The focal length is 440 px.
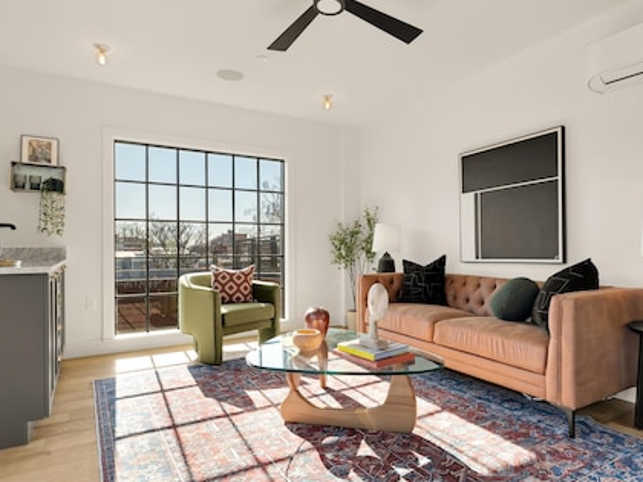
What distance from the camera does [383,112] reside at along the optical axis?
5.32m

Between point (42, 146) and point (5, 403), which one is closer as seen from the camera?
point (5, 403)

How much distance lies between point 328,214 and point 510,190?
99.8 inches

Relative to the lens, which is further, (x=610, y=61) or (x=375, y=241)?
(x=375, y=241)

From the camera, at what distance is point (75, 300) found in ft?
14.6

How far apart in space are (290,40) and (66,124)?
8.94 feet

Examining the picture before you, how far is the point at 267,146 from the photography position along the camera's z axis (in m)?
5.38

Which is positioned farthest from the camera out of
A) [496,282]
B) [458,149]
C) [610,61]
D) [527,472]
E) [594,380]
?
[458,149]

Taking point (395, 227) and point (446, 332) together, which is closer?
point (446, 332)

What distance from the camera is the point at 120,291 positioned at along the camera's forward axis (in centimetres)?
484

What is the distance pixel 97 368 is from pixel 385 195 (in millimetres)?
3466

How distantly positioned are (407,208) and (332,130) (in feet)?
5.21

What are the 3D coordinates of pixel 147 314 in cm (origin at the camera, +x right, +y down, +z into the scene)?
(-183, 79, 490)

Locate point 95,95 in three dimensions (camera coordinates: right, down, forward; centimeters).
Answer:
(-216, -140, 455)

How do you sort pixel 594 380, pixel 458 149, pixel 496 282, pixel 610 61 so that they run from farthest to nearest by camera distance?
pixel 458 149 > pixel 496 282 > pixel 610 61 > pixel 594 380

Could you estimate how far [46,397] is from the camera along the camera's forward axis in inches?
99.5

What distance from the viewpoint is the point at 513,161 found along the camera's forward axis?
12.1 feet

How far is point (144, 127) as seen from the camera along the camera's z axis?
187 inches

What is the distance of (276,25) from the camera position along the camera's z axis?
3.33 meters

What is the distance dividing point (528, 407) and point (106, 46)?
4113 mm

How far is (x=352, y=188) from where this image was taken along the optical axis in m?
5.86

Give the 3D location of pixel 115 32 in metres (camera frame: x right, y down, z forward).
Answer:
(-1.51, -1.54, 3.49)

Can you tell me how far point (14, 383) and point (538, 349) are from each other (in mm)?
2858
